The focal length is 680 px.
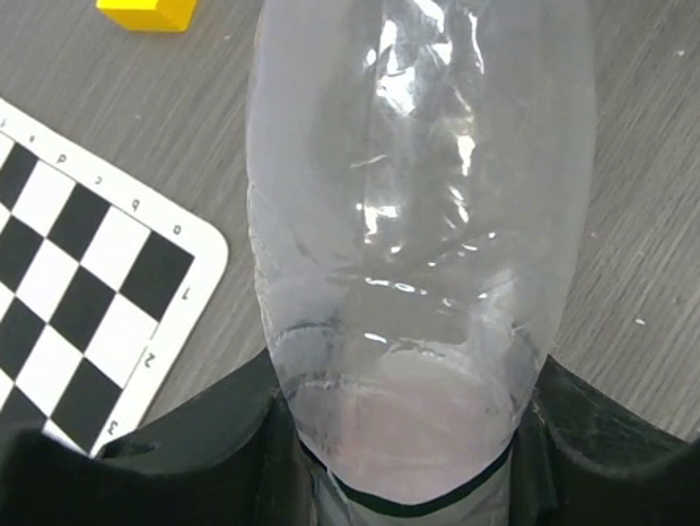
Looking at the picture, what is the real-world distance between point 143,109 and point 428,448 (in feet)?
1.16

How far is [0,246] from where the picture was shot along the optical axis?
42.9 cm

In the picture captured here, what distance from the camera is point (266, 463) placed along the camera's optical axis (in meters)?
0.08

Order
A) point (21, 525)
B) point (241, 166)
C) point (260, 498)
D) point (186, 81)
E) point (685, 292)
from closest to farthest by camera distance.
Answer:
point (21, 525), point (260, 498), point (685, 292), point (241, 166), point (186, 81)

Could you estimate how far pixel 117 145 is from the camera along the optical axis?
15.67 inches

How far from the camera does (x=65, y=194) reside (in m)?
0.41

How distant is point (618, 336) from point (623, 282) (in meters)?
0.02

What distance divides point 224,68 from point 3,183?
173 millimetres

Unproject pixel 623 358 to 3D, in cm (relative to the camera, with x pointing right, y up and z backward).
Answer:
(9.6, -3.3, -23.1)

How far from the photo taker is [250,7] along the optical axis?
37.0 cm

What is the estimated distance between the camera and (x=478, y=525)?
0.284 ft

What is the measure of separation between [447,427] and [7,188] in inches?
16.80

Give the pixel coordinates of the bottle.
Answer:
[422, 144]

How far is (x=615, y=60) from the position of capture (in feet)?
0.84

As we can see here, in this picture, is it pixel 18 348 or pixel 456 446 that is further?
pixel 18 348

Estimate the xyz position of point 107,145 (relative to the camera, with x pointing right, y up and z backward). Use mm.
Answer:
(-137, 68, -402)

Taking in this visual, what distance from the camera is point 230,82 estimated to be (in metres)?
0.36

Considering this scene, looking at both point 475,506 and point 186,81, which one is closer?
point 475,506
